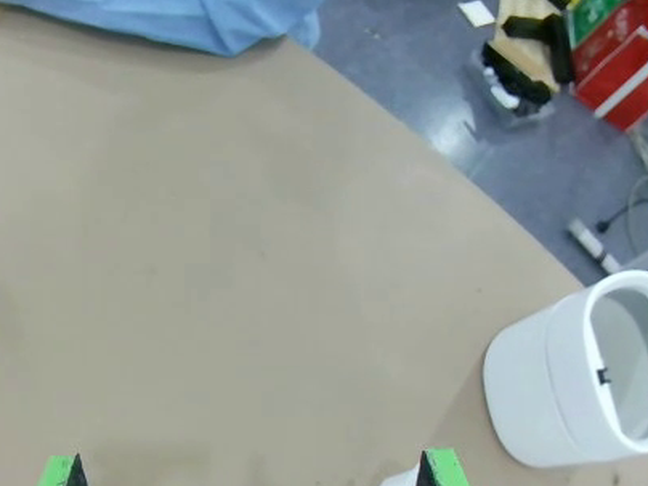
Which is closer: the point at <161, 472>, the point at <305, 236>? point at <161, 472>
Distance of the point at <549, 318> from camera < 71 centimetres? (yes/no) yes
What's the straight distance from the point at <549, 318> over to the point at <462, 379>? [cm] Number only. 10
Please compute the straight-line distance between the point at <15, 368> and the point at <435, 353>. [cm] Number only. 34
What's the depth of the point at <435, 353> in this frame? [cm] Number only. 48
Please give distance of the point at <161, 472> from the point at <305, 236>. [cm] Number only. 22
